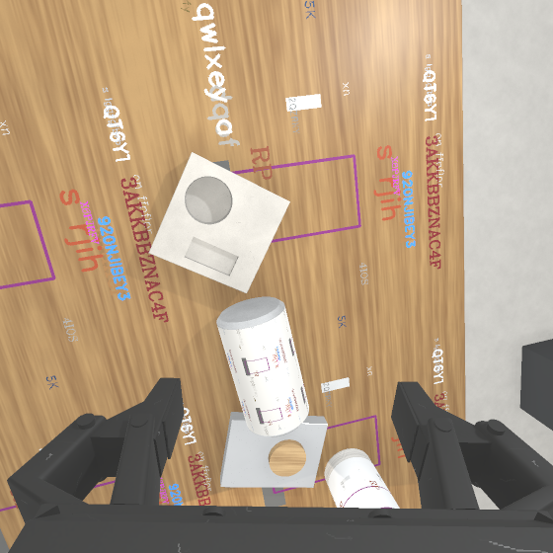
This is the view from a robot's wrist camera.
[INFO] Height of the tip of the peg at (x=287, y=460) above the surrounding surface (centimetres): 0.7
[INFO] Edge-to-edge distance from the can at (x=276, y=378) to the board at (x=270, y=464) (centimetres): 0.9
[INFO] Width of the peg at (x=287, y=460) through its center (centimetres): 4.2
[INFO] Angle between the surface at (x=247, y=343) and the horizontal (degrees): 19
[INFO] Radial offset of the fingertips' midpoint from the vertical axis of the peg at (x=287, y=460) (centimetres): 22.7
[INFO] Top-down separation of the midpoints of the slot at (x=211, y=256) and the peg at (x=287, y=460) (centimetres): 24.3
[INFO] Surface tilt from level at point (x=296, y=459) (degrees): 0
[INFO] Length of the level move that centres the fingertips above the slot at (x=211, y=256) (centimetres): 2.5
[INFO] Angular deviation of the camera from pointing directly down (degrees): 17
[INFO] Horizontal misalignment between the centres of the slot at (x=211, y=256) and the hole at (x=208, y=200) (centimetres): 5.0
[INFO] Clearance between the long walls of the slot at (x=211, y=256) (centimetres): 2.0
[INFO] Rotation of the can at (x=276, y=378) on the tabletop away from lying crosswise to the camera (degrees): 77
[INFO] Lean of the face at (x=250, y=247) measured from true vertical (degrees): 90
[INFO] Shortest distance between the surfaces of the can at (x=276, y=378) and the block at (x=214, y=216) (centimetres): 1.3
